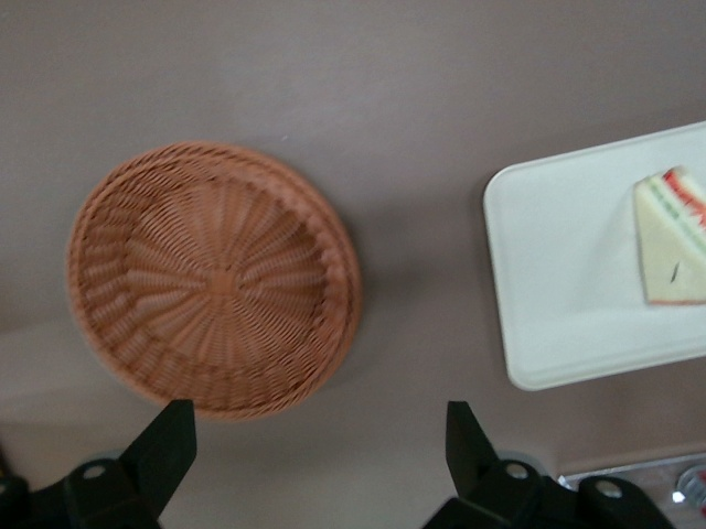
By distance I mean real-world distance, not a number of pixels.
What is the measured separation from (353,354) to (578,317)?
0.865 feet

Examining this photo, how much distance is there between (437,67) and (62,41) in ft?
1.186

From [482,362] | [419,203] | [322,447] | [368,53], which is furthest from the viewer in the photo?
[322,447]

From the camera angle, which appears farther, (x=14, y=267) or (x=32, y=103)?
(x=14, y=267)

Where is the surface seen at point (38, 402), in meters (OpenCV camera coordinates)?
(-0.388, 0.162, 0.520)

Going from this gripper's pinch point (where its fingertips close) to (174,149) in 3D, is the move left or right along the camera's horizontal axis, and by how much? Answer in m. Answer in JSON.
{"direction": "left", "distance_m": 0.150}

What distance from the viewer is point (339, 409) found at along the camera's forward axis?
20.65 inches

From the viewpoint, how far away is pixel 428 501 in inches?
22.28

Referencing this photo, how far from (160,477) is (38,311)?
1.565ft

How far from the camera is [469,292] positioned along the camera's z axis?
48.3 cm

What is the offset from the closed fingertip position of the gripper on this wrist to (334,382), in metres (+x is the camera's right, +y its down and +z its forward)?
(-0.013, 0.083, 0.350)

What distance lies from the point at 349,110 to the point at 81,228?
0.924ft

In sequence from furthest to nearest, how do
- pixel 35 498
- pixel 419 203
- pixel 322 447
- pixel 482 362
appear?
pixel 322 447
pixel 482 362
pixel 419 203
pixel 35 498

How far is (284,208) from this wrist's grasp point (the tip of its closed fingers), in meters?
0.304

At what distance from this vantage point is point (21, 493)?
0.340 ft

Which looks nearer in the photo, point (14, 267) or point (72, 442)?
point (14, 267)

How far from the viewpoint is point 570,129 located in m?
0.434

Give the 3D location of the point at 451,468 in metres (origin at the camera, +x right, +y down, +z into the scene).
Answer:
(0.031, 0.065, 0.138)

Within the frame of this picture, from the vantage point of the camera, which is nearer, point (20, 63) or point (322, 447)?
point (20, 63)

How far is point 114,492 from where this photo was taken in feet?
0.316

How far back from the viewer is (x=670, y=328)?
0.496 meters

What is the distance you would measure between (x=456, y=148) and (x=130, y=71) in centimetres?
33.1

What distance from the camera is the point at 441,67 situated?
417 mm

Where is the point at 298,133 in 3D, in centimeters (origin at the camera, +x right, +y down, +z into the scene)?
(-5.8, -13.8, 43.2)

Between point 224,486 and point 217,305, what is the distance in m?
0.259

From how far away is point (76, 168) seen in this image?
0.441 metres

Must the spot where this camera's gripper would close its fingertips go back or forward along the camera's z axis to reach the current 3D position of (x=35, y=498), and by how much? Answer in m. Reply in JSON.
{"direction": "back", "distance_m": 0.061}
